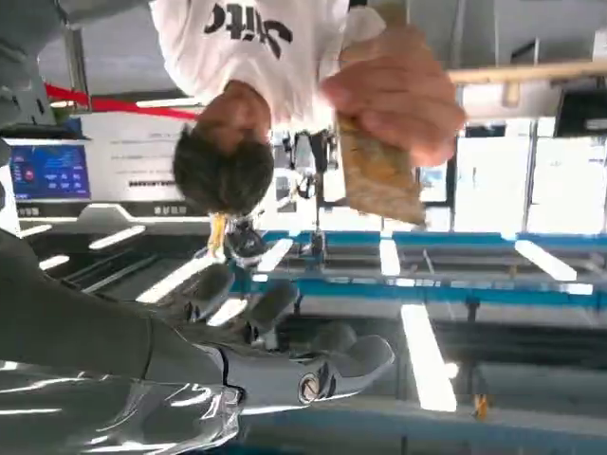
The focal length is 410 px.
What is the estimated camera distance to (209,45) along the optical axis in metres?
0.828

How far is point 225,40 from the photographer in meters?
0.819

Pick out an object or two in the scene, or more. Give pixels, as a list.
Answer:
- card (377, 170)

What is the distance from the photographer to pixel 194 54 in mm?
844

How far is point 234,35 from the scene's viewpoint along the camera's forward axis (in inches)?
32.03

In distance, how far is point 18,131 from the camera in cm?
118.9
